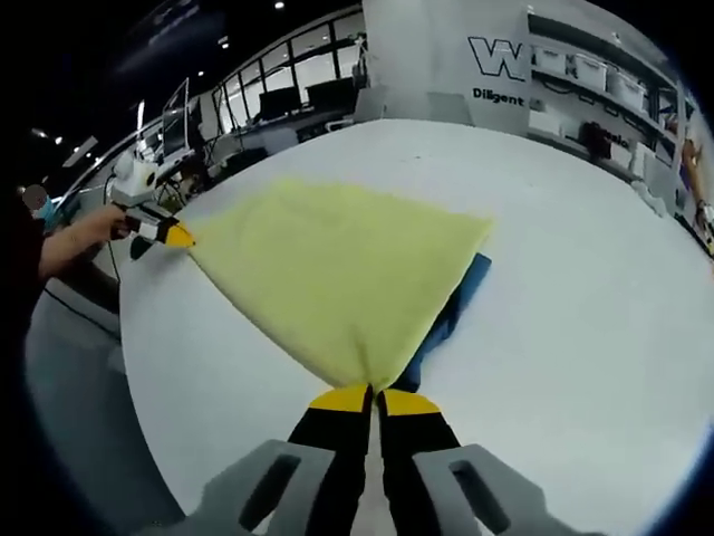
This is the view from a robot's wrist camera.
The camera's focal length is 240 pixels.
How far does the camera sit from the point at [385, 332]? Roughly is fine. The depth is 15 cm.
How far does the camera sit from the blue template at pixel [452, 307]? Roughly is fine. The depth is 16 cm.
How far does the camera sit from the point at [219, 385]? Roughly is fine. The depth is 14 cm.
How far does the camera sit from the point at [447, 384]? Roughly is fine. The depth is 13 cm.
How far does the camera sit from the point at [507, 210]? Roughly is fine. The depth is 26 cm.
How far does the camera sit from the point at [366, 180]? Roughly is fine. The depth is 36 cm.
